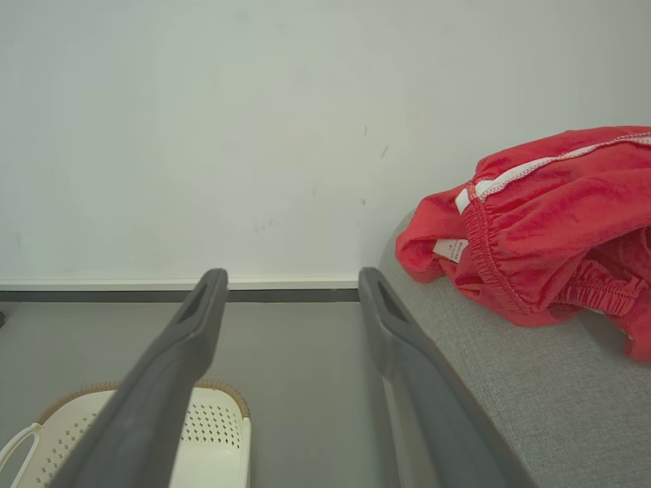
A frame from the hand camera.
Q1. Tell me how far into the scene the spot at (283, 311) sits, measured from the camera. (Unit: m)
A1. 0.734 m

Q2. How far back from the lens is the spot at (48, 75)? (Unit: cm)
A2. 50.9 cm

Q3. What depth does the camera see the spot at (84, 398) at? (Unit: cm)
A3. 43.3 cm

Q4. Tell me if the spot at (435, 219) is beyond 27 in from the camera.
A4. no

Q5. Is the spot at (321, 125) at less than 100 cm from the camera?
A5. yes

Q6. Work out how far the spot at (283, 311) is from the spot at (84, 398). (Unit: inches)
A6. 15.7 in

